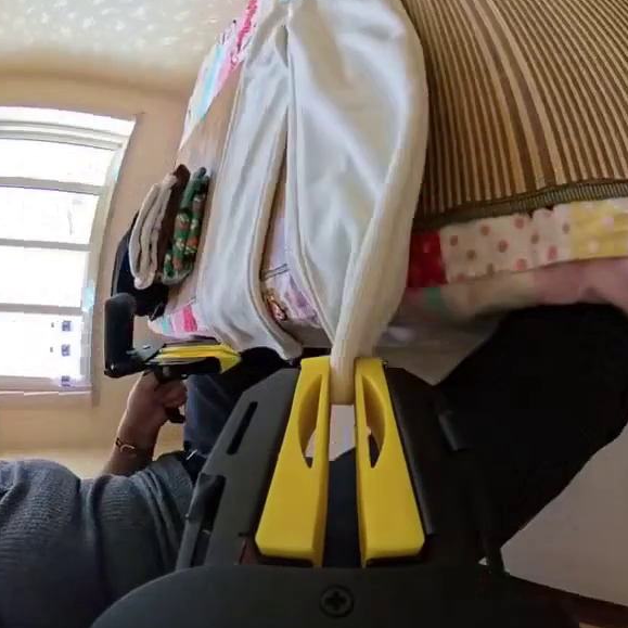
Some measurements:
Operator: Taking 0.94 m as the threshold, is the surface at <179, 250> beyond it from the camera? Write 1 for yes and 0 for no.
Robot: 0
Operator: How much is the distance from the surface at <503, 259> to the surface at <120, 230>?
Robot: I'd say 1.858 m.
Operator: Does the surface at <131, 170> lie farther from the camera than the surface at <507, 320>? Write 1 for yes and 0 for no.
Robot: 1
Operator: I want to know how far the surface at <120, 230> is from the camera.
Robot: Around 1.515 m.
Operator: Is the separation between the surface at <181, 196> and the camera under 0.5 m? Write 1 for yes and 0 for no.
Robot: 0
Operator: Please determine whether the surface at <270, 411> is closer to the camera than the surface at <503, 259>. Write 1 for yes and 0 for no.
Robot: 1
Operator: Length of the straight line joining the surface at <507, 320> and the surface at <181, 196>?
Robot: That's roughly 0.795 m.
